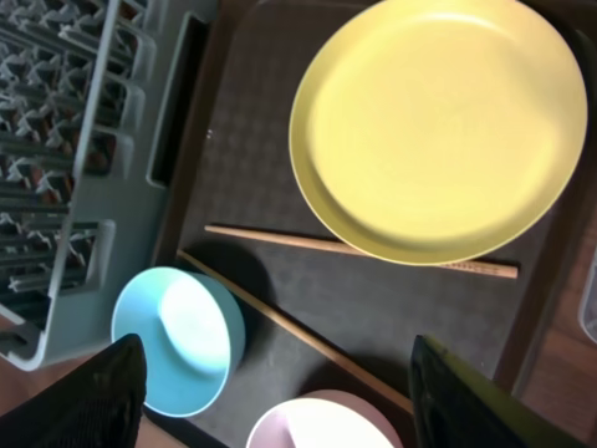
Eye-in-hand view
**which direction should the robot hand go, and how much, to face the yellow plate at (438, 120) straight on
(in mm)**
114 right and 20 up

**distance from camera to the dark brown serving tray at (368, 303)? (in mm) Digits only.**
302

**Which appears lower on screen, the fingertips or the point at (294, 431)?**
the point at (294, 431)

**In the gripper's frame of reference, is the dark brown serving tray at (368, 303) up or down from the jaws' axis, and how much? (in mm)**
109 down

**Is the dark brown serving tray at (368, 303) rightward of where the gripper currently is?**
yes

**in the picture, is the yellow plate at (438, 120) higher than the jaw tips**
yes

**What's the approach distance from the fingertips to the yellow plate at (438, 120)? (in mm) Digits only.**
213

